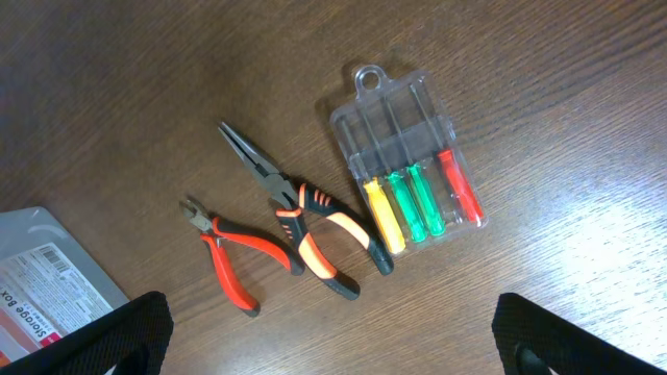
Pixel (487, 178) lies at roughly 23.7 cm from the camera.
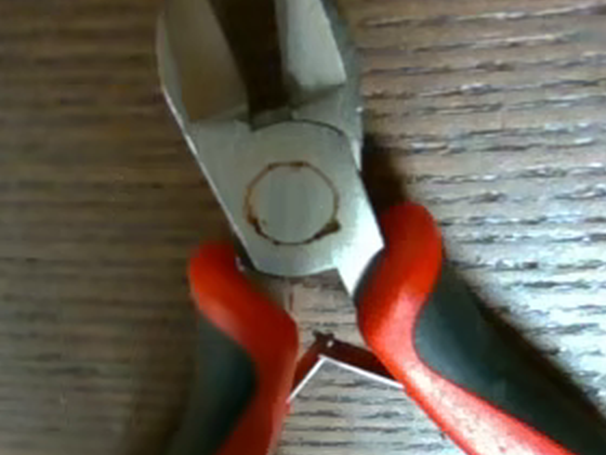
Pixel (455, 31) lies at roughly 6.6 cm from the camera.
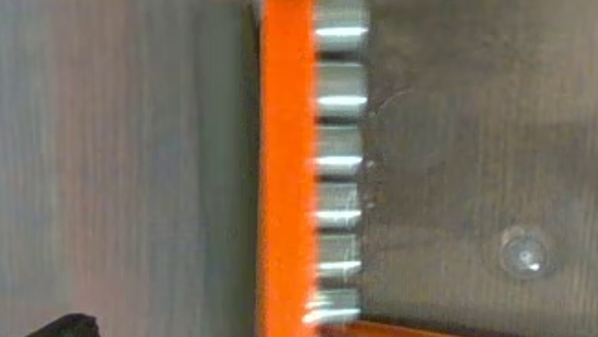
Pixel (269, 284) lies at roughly 14.7 cm from the camera.
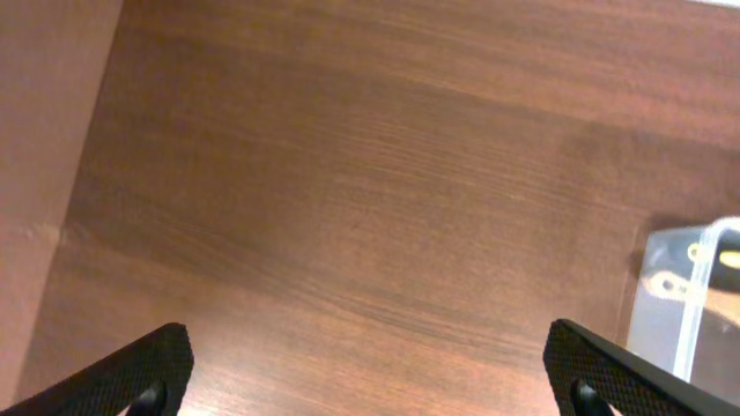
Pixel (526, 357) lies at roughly 39.1 cm from the camera.
